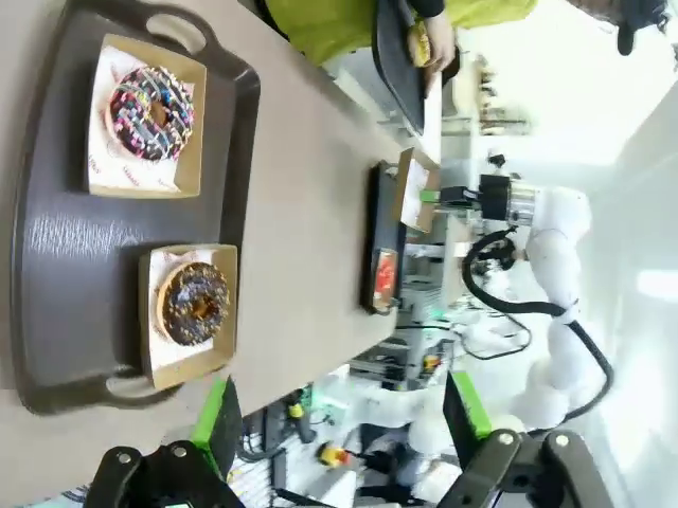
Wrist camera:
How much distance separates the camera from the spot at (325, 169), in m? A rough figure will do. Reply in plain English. The spot at (325, 169) is at a depth of 0.70 meters.
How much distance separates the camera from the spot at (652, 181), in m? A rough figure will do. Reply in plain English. The spot at (652, 181) is at a depth of 2.55 meters.
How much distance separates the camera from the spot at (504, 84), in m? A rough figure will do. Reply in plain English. The spot at (504, 84) is at a depth of 4.00 meters.
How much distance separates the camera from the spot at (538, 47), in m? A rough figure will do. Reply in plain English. The spot at (538, 47) is at a depth of 3.60 meters.
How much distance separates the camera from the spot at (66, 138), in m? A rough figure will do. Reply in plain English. The spot at (66, 138) is at a depth of 0.26 meters.
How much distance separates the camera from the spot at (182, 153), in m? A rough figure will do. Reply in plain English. The spot at (182, 153) is at a depth of 0.37 meters.
